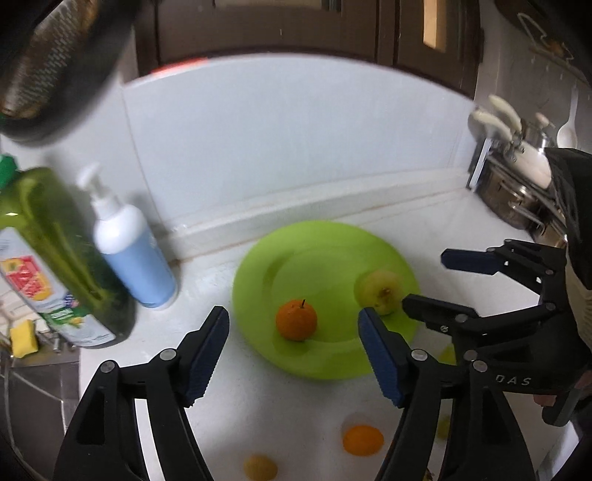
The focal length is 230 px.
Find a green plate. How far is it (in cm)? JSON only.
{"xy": [315, 261], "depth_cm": 29.6}
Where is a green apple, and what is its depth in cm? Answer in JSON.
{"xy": [379, 289], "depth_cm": 21.2}
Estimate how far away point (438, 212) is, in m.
0.398
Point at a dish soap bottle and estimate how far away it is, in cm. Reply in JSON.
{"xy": [124, 239], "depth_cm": 16.4}
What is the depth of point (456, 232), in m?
0.354
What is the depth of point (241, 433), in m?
0.155
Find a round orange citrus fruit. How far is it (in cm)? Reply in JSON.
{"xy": [296, 316], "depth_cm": 20.3}
